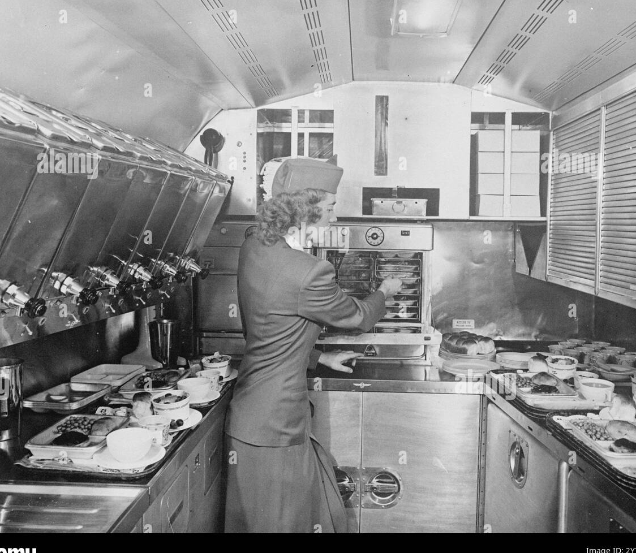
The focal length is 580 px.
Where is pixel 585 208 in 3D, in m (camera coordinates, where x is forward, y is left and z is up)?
(3.10, -1.45, 0.37)

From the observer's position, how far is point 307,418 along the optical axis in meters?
2.58

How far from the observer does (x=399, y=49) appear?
3048 millimetres

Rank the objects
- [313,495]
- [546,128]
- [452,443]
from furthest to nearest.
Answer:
[546,128] → [452,443] → [313,495]

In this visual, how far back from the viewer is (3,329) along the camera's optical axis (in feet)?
5.59

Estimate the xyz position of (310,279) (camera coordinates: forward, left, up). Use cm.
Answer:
(237, 3, -1)

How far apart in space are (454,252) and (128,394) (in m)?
2.42

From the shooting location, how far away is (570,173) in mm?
3332

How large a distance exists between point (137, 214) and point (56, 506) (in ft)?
3.71

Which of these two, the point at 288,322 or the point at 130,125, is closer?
the point at 288,322

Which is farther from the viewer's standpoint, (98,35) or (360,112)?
(360,112)

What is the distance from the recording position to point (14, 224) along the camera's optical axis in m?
1.63

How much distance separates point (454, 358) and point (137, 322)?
192 cm

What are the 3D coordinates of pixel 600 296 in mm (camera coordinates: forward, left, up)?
(2945, -1442, -102)

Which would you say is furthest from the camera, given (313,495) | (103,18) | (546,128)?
(546,128)

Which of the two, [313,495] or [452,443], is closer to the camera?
[313,495]

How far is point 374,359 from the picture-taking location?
344 cm

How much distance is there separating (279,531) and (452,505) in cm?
116

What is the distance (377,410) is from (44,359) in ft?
5.63

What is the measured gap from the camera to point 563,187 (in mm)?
3427

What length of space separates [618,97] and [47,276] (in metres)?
2.59

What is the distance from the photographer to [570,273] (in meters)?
3.30

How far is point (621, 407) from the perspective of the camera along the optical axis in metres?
2.38
